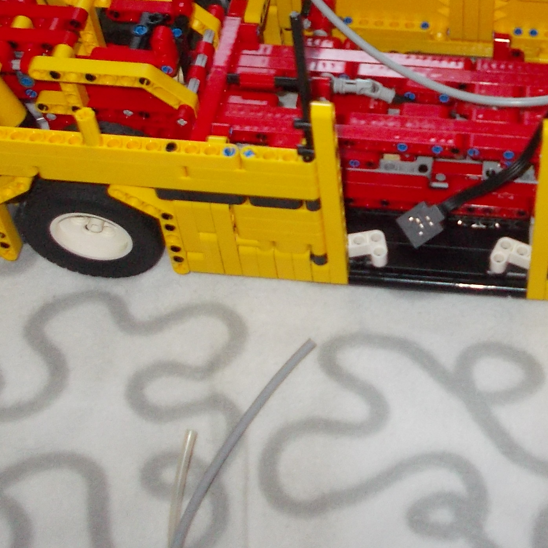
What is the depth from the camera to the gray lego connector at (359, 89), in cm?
54.1
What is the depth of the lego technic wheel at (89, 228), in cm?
53.0
